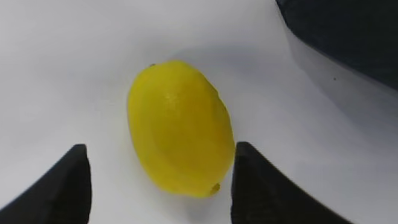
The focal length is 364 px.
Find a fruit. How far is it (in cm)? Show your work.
Location: (181, 128)
Edge pixels: (167, 61), (194, 197)
Apparent size = √((194 - 167)² + (197 - 61)²) = 139 px
Physical size ≈ 7.0 cm
Distance = focal length × physical size / apparent size = 364 × 7.0 / 139 = 18.3 cm
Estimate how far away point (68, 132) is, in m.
0.211
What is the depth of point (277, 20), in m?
0.252
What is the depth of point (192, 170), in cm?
17.0
